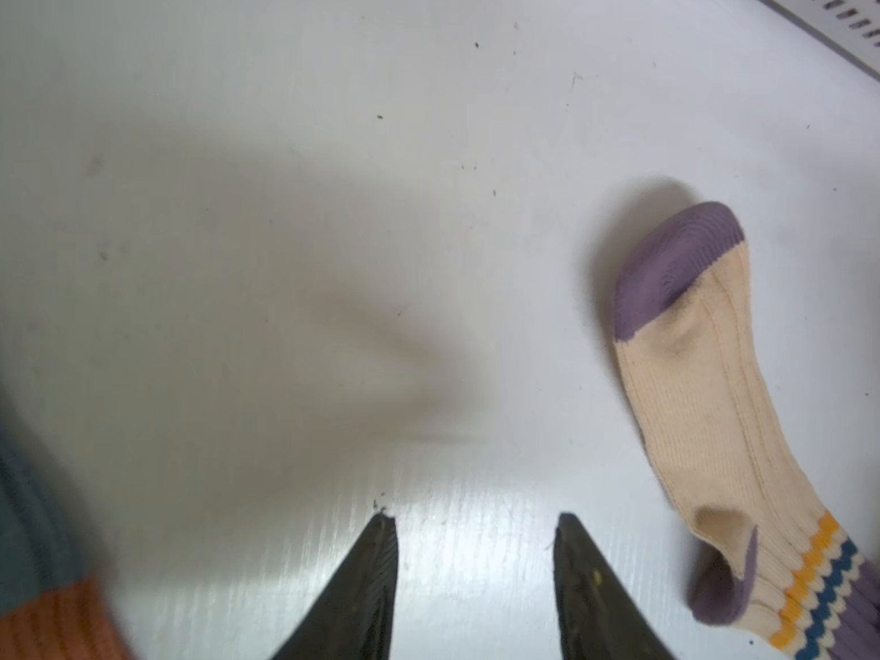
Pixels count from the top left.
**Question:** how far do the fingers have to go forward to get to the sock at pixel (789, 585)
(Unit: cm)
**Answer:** 4.8

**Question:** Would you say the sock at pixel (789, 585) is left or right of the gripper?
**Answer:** right

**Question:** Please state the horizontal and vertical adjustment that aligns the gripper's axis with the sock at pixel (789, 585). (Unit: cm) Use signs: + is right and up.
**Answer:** [15.5, -10.7]

